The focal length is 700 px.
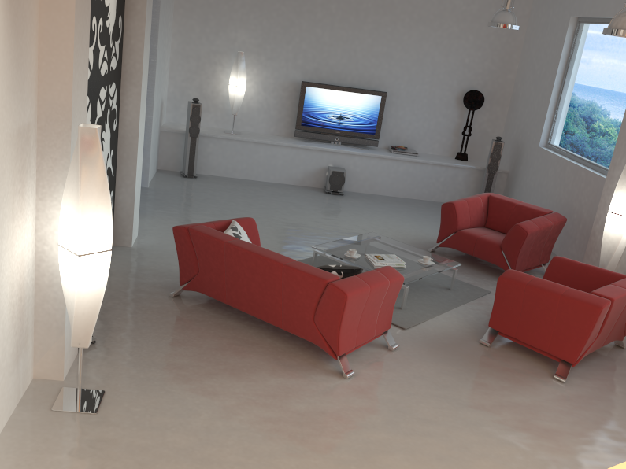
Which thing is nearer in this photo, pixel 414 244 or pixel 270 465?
pixel 270 465

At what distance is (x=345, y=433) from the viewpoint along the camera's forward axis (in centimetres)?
452

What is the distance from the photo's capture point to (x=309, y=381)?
511 centimetres

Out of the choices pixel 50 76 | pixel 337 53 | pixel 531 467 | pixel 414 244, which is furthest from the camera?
pixel 337 53

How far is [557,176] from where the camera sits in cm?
952

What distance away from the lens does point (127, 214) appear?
718 centimetres

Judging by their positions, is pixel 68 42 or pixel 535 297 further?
pixel 535 297

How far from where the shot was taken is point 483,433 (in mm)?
4777

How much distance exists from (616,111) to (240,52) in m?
5.34

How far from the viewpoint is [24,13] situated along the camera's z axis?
3688 mm

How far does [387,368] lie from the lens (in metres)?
5.49

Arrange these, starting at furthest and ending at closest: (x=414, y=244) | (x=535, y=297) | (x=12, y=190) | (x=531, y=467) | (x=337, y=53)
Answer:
(x=337, y=53), (x=414, y=244), (x=535, y=297), (x=531, y=467), (x=12, y=190)

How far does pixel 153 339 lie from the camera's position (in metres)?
5.39

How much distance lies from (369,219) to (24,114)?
6.34m

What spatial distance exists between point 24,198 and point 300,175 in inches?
282

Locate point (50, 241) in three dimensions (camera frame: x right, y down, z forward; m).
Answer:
(-1.64, 0.05, 4.33)

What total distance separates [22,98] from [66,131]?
0.39 m

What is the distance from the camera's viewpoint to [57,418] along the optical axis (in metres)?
4.22

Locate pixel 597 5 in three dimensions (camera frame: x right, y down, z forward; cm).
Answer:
(359, -289, 901)

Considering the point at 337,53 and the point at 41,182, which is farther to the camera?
the point at 337,53

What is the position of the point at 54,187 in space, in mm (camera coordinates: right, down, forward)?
(-1577, -286, 4230)

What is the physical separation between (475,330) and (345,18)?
6.21 meters

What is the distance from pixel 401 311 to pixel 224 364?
2.11 metres
